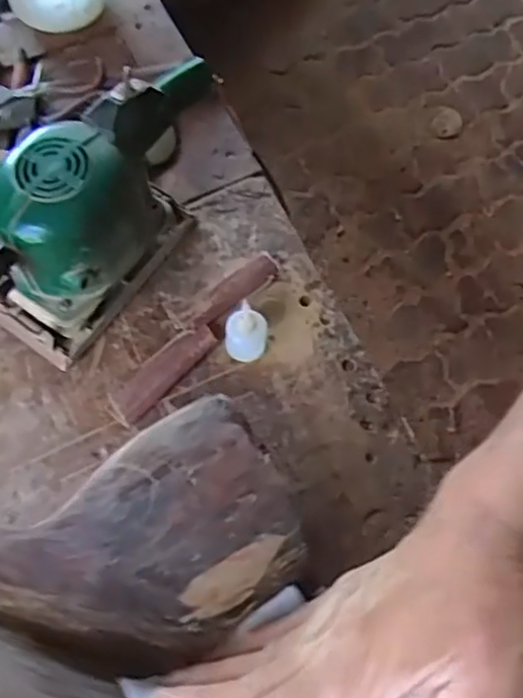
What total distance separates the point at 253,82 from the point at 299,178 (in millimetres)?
285

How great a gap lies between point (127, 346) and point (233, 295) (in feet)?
0.39

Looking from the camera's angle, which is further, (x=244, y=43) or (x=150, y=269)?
(x=244, y=43)

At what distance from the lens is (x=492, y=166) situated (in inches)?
61.51

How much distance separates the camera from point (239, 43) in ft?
5.33

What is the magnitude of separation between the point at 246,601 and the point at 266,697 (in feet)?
0.24

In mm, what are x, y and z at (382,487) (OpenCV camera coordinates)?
(108, 124, 612)

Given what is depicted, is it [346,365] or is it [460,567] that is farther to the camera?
[346,365]

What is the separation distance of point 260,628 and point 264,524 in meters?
0.05

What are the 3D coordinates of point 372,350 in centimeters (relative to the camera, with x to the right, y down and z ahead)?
(24.2, 0.1, 148.0)

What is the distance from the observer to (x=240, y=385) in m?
0.65

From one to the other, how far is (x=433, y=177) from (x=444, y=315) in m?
0.34

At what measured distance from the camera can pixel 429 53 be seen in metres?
1.72

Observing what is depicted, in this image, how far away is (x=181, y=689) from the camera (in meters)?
0.32

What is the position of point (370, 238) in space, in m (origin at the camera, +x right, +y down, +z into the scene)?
(0.241, -0.246, 1.490)

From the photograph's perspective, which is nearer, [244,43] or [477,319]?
[477,319]

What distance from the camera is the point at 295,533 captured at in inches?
14.93

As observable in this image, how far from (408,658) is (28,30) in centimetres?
81.8

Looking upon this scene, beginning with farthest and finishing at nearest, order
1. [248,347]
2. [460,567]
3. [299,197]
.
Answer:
[299,197] → [248,347] → [460,567]

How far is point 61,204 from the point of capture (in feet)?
1.72

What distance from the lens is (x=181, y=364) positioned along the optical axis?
0.63 metres

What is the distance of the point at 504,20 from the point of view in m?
1.74

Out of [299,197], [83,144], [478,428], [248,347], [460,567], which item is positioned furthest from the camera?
[299,197]
